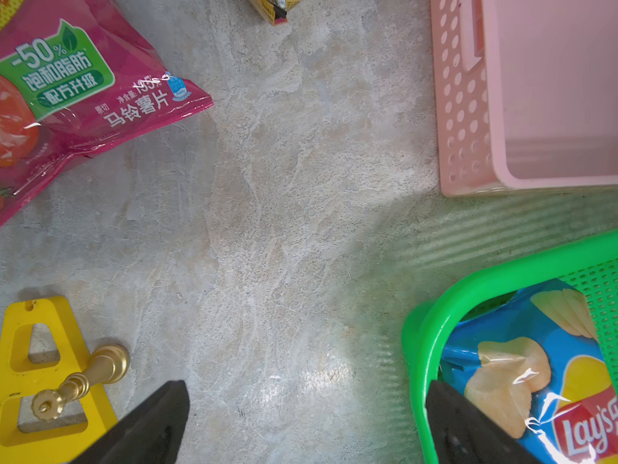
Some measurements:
How far apart sideways are the gripper tips and the basket seen at (x=561, y=84), and in what direction, in cm?
Answer:
Right: 25.9 centimetres.
Would you need to slide right to line up with the magenta chip bag seen at (x=61, y=84)? (yes/no)
Answer:
No.
For the fingertips, which is closer: the brass knob seen at (x=106, y=369) or the yellow stand seen at (x=21, y=377)?
Answer:
The brass knob.
Work out whether, in its camera frame, the gripper shifts up or down to point straight at the basket seen at (x=561, y=84).
Answer:
Up.
would 10 centimetres of forward travel leave the gripper short of the basket seen at (x=561, y=84)
(yes/no)
Answer:
Yes.
